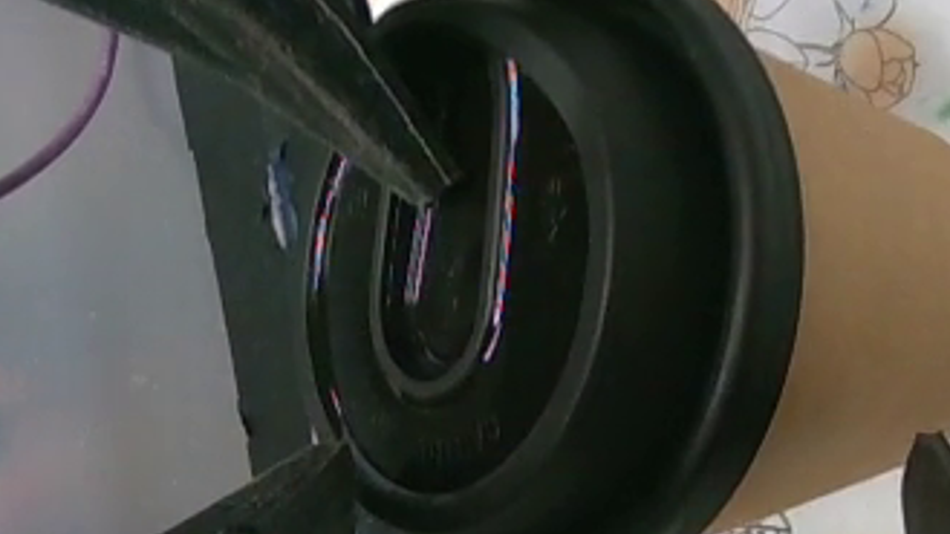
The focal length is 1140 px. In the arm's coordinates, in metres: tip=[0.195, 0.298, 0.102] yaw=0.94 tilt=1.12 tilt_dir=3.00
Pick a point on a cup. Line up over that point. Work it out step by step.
Cup: at (700, 290)
Where the gripper would land: (628, 470)
Offset right in the image ≈ 0.019 m
Offset up in the image ≈ 0.023 m
Image right, in the arm's axes = (cos(yaw), sin(yaw)) = (cos(0.94), sin(0.94)) = (0.590, 0.808)
Image up, in the arm's axes = (-sin(yaw), cos(yaw)) = (-0.808, 0.590)
Move = offset right * image right + offset up * image up = 0.019 * (0.590, 0.808) + 0.023 * (-0.808, 0.590) = (-0.007, 0.029) m
Goal = tip + move = (0.195, 0.298) + (-0.007, 0.029) = (0.188, 0.327) m
Distance to move = sqrt((-0.007)^2 + 0.029^2) = 0.030 m
Lined up before moving (within 0.02 m)? 0.030 >= 0.02, so no
